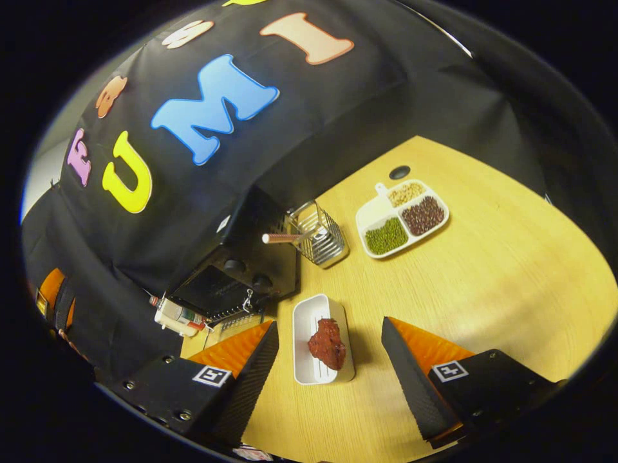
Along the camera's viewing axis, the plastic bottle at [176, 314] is 19 inches out.
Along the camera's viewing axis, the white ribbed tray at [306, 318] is 12 inches out.
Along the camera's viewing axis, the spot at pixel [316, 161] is 22 inches out.
